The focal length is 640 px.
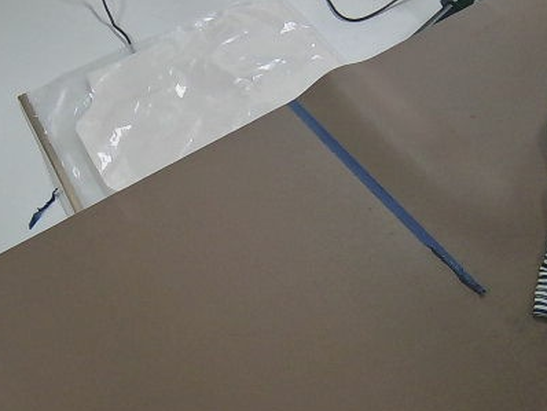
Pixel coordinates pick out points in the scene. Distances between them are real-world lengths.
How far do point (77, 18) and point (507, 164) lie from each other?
609mm

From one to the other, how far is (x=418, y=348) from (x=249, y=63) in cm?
46.4

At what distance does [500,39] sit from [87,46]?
0.508 metres

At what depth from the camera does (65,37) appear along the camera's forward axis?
862 mm

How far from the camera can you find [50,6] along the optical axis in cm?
90.5

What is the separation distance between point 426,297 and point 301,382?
0.389 ft

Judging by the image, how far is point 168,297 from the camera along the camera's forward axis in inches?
19.93

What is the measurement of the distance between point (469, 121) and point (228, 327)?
29.2 cm

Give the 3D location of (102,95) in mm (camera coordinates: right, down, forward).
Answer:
(-212, -136, 792)

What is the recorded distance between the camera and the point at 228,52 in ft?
2.717

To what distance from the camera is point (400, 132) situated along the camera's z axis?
594 mm

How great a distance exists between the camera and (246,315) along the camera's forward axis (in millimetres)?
494

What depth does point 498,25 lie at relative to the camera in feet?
2.206

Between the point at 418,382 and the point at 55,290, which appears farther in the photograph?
the point at 55,290

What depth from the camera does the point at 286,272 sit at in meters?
0.515

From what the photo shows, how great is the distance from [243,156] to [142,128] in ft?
0.707

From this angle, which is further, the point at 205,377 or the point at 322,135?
the point at 322,135

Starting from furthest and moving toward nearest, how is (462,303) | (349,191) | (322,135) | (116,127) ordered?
1. (116,127)
2. (322,135)
3. (349,191)
4. (462,303)

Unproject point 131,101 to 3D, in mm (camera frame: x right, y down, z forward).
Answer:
(-174, -127, 783)

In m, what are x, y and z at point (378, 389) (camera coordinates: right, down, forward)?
(0.075, 0.132, 0.455)

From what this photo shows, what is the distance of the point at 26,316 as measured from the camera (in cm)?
50.1

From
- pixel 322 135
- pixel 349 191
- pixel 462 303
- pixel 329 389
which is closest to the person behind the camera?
pixel 329 389

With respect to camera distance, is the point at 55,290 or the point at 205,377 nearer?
the point at 205,377
